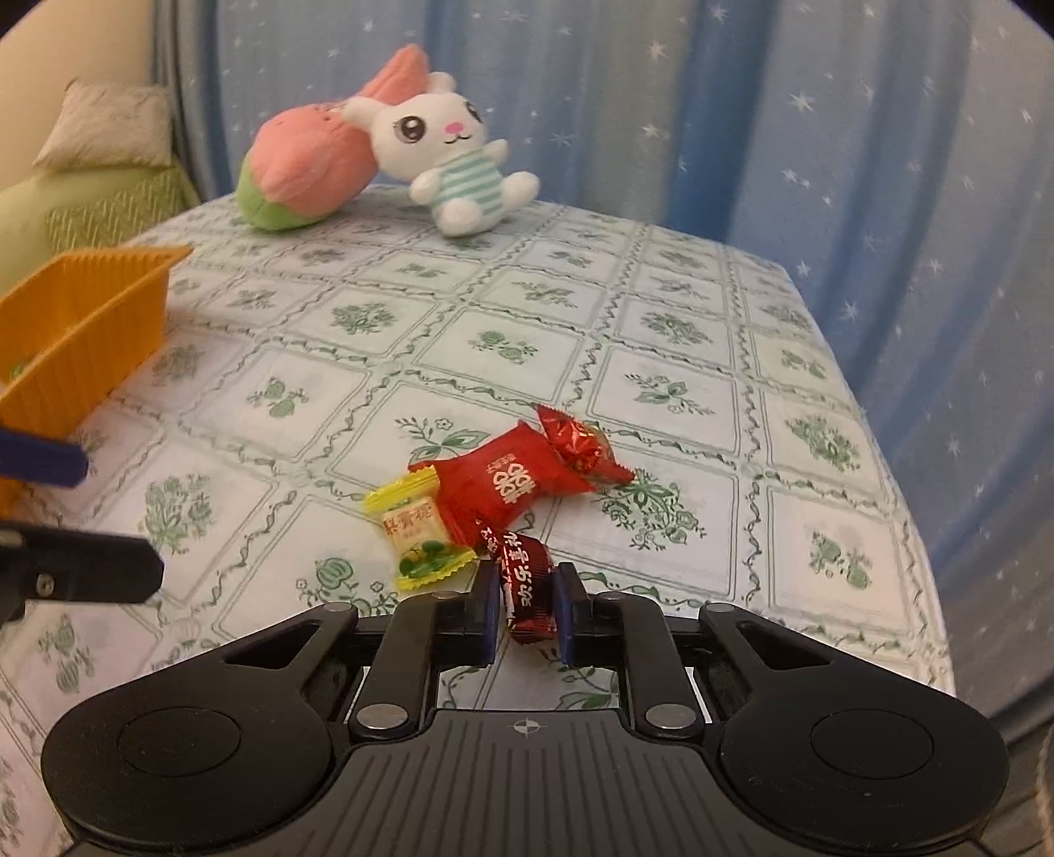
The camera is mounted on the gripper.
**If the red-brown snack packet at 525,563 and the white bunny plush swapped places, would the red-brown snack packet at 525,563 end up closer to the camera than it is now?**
No.

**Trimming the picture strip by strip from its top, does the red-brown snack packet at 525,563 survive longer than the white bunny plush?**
Yes.

